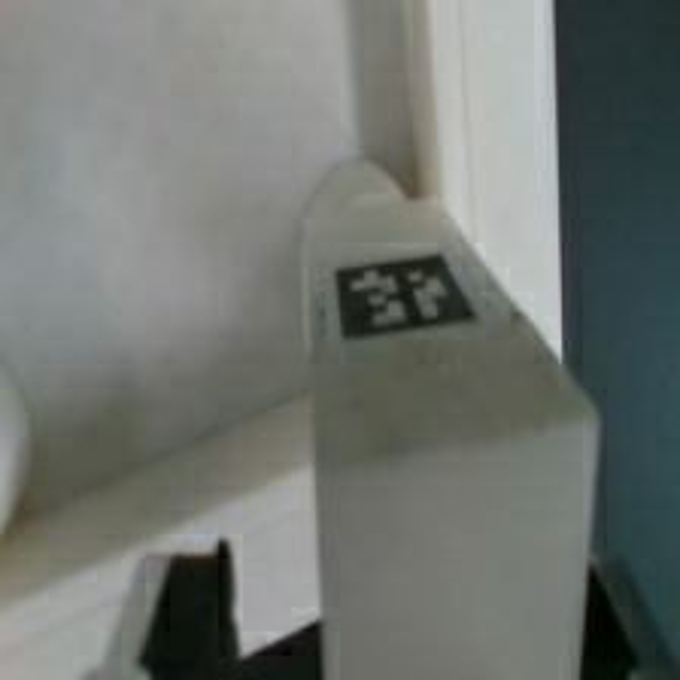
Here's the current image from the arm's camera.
Who's farther from the camera here, the surface at (68, 535) or the surface at (368, 341)?
Answer: surface at (68, 535)
Who's farther from the camera here, the surface at (544, 186) or the surface at (651, 65)?
Answer: surface at (651, 65)
Estimate the distance between the camera and the surface at (144, 40). [inches]
Answer: 4.8
What's the depth to the surface at (40, 217) (inches)?
Answer: 5.0
Let me know whether the surface at (626, 47) is farther from the camera than 7in. Yes or no?
Answer: No
Tell me how far it is between the surface at (144, 40) and the surface at (651, 65). [inches]
Answer: 5.6
